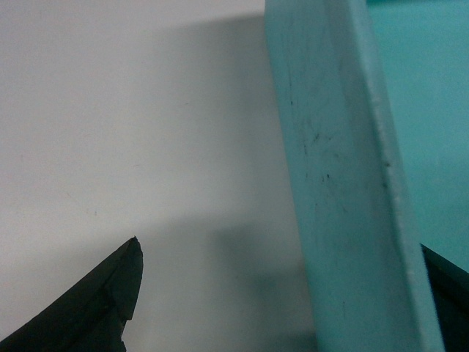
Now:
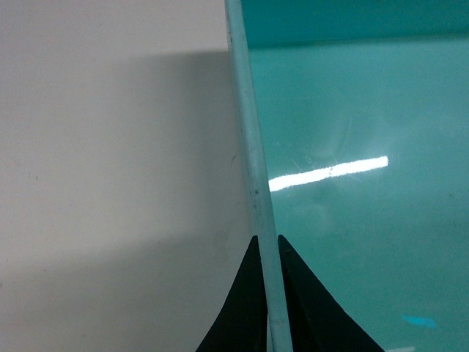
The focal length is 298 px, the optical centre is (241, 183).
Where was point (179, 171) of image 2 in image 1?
[237, 196]
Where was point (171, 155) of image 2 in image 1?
[227, 177]
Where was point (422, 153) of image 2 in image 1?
out of view
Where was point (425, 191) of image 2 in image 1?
out of view
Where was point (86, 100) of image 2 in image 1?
[127, 123]
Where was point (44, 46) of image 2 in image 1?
[75, 66]
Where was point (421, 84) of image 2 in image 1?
out of view
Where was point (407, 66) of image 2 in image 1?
out of view
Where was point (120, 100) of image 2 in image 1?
[163, 119]
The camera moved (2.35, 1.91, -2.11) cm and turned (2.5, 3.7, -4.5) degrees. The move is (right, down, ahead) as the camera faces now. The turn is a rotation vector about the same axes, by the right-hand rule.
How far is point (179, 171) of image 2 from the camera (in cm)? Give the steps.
Same point in image 1: (237, 196)
Lens distortion: small
With the camera's turn undone = (237, 196) rotated by (-2.5, -3.7, 4.5) degrees = (216, 208)
Disparity in x = 216 - 179 = 37 px
Pixels from centre = 216 - 241 = -25 px
Depth = (focal length * move right - pixels from centre * move ahead) / disparity = (298 * 2.35 - (-25) * (-2.11)) / 37 = (700.3 - 52.75) / 37 = 647.55 / 37 = 17.5 cm
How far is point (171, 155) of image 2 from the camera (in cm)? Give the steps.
Same point in image 1: (227, 177)
Lens distortion: small
With the camera's turn undone = (227, 177) rotated by (-2.5, -3.7, 4.5) degrees = (208, 188)
Disparity in x = 208 - 171 = 37 px
Pixels from centre = 208 - 241 = -33 px
Depth = (focal length * move right - pixels from centre * move ahead) / disparity = (298 * 2.35 - (-33) * (-2.11)) / 37 = (700.3 - 69.63) / 37 = 630.67 / 37 = 17.0 cm
